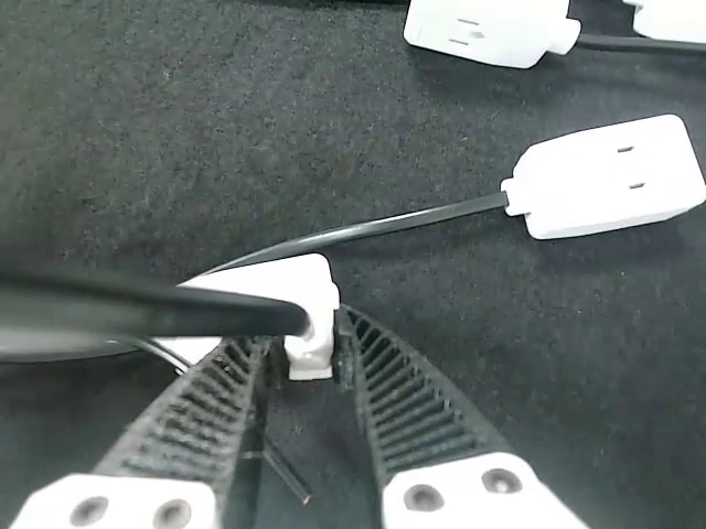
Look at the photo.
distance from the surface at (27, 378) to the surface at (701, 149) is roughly 23.4 cm
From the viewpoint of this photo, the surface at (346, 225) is 16.8 cm away.
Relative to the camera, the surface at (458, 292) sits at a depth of 16.1 cm.
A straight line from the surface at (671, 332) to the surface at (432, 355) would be 7.4 cm long.
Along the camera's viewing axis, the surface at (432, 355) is 15.6 cm out.
